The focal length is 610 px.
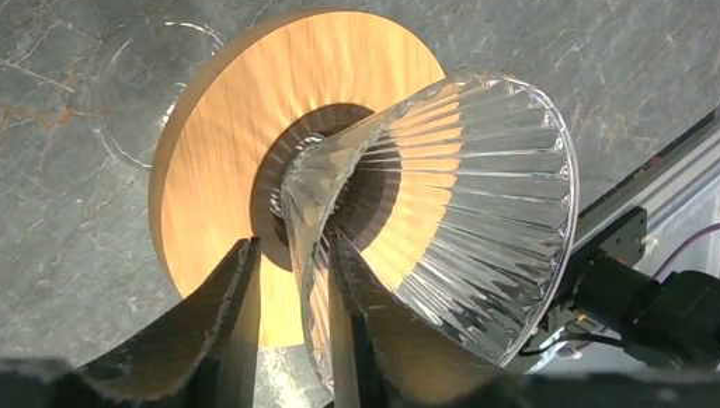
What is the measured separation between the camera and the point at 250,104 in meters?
0.175

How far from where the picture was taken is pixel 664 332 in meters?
0.539

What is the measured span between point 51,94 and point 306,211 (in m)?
0.179

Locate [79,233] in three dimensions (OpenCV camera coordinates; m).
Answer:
(-0.147, 0.016, 0.305)

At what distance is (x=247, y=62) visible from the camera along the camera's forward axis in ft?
0.554

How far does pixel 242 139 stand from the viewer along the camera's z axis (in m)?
0.178

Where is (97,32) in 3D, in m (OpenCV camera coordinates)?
(-0.125, -0.082, 0.274)

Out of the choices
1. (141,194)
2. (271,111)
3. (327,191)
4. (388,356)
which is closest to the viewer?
(388,356)

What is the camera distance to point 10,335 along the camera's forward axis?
0.303 m

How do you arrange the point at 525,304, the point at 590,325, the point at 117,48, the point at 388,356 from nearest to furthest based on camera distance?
1. the point at 388,356
2. the point at 525,304
3. the point at 117,48
4. the point at 590,325

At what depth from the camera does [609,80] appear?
21.78 inches

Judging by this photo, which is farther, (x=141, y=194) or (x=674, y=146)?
(x=674, y=146)

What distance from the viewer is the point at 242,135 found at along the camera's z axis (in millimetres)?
177

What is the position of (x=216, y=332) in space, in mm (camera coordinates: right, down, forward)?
(-22, 20, 93)

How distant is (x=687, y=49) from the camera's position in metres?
0.616

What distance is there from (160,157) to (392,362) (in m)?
0.112

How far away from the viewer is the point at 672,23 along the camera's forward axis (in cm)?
58.2

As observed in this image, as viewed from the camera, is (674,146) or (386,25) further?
(674,146)

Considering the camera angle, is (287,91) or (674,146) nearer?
(287,91)

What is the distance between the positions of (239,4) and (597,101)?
0.363 meters

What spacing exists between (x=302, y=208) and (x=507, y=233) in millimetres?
80

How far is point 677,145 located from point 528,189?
0.570 meters

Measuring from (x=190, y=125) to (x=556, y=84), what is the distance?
0.408 meters
